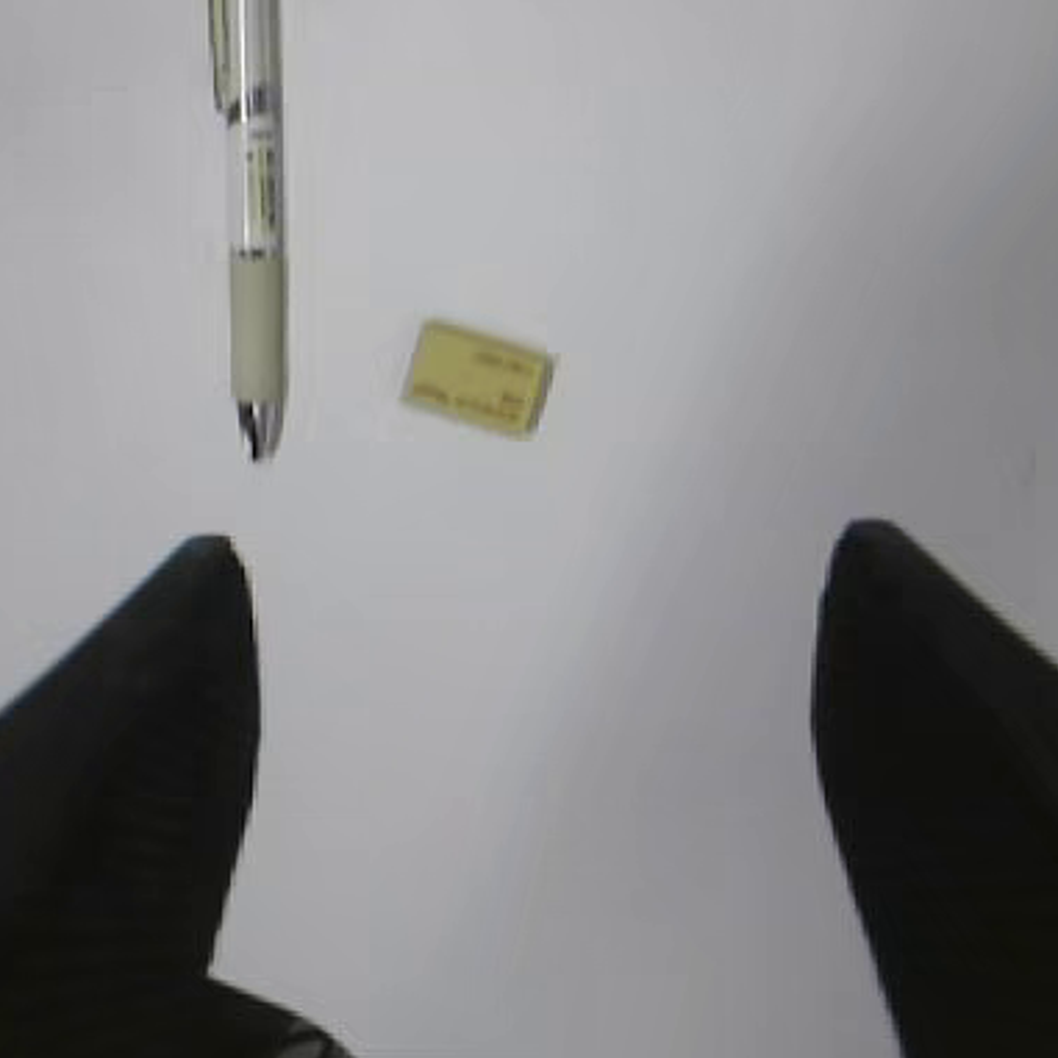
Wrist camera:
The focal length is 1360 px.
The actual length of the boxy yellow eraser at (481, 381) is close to 1.3 in.
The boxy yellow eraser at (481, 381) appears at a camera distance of 13.0 in.
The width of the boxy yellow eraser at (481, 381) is 0.8 in.
